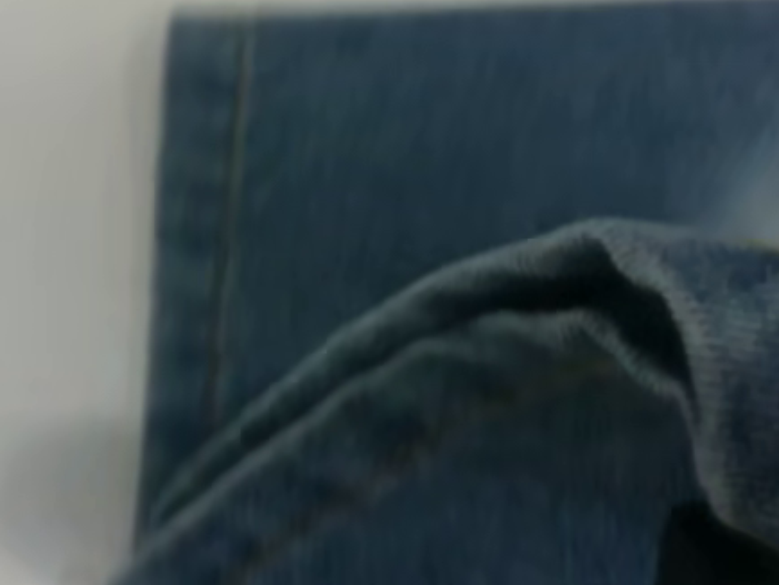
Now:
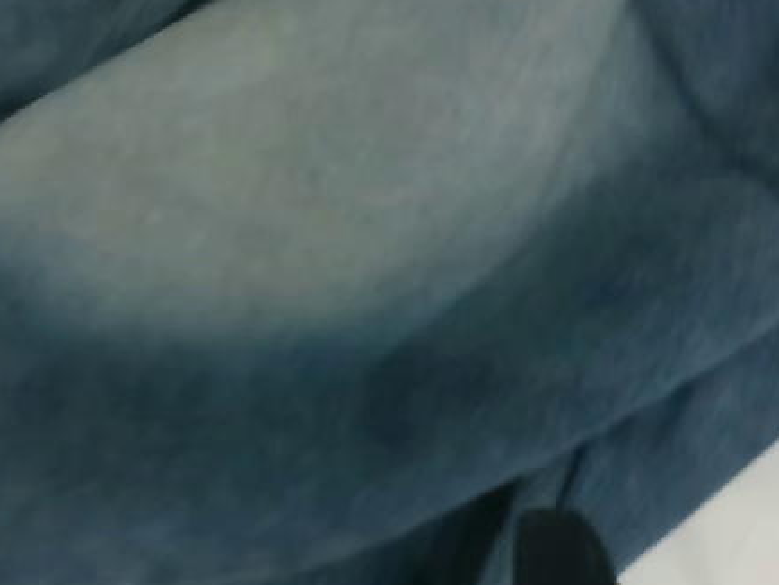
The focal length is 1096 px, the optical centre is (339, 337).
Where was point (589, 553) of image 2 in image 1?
on the gripper
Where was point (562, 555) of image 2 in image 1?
on the gripper
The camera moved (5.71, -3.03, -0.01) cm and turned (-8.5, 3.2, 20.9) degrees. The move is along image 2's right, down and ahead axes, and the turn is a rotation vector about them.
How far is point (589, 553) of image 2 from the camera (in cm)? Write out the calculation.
Same point in image 1: it moves with the camera, so can't triangulate
Estimated depth: about 11.3 cm
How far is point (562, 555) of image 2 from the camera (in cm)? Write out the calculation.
Same point in image 1: it moves with the camera, so can't triangulate
Estimated depth: about 11.2 cm
